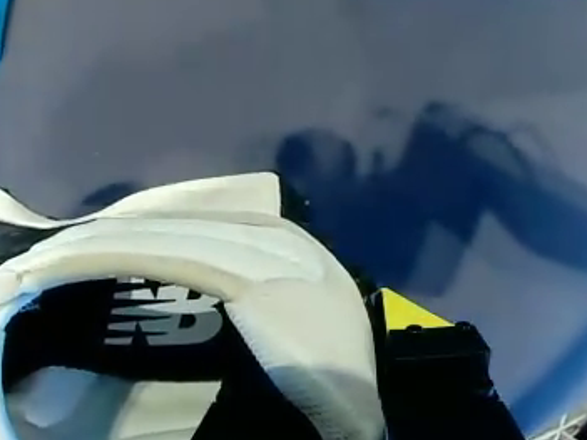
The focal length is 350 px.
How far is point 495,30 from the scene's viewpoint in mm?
295

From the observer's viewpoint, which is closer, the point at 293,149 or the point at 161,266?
the point at 161,266

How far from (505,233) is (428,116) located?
153 mm

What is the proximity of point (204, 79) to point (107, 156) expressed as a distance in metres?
0.12

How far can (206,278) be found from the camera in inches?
3.31

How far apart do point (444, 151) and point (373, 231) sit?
0.10 m

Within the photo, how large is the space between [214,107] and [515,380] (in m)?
0.47

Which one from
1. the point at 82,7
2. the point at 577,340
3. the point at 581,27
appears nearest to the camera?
the point at 82,7

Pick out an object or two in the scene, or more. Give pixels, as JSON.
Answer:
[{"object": "heel collar", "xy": [303, 303]}]

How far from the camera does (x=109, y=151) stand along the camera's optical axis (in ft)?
0.97

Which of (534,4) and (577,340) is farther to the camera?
(577,340)

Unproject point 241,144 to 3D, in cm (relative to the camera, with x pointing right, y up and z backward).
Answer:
(-4.6, 6.4, -30.2)

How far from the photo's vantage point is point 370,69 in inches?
11.69

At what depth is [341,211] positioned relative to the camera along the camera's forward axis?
314 mm

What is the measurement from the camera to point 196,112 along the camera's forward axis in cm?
29.6

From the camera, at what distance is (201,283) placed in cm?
8.4

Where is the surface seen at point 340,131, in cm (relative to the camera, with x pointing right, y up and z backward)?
(4.1, 7.9, -30.4)

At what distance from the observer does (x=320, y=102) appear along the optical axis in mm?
300
